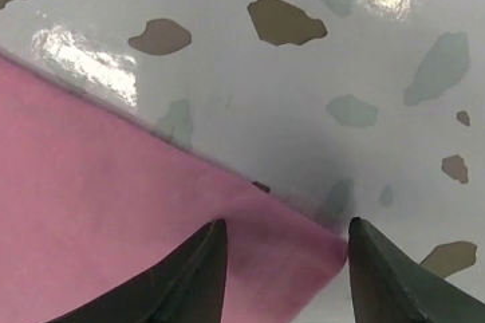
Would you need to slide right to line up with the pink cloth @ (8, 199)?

No.

